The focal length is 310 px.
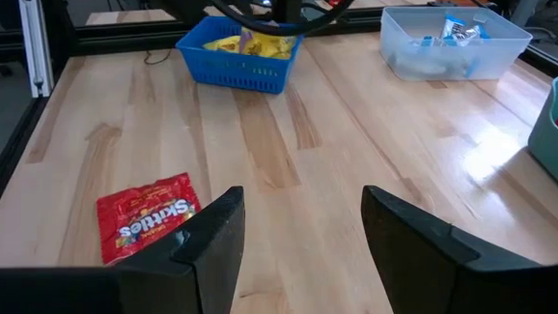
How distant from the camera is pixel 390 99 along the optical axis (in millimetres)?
423

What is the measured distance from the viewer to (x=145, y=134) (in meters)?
0.356

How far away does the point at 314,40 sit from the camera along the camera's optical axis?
554 millimetres

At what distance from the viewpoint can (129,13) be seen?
2.040 feet

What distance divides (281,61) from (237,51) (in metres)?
0.066

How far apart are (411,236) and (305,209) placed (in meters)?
0.213

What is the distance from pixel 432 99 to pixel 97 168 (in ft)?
1.374

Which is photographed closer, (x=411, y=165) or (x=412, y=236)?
(x=412, y=236)

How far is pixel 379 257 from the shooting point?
0.095 metres

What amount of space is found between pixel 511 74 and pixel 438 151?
259 millimetres

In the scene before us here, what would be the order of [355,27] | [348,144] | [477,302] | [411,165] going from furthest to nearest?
1. [355,27]
2. [348,144]
3. [411,165]
4. [477,302]

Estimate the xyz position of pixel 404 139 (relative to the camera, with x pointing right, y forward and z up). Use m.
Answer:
(0.146, 0.363, 0.020)

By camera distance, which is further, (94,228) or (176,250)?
(94,228)

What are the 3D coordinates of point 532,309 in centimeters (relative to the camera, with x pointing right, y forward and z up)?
(3.7, 4.6, -2.3)

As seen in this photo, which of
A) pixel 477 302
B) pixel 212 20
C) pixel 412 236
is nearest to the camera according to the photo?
pixel 477 302

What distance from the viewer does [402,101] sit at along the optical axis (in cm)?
41.8

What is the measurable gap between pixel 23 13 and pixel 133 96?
0.576ft

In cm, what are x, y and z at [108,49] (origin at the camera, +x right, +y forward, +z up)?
(-26.9, 49.2, 16.9)

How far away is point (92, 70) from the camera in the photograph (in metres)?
0.457

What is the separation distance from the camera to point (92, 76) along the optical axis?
0.443m

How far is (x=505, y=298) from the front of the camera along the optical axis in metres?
0.051

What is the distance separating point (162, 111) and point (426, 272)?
373mm

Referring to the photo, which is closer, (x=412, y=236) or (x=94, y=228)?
(x=412, y=236)
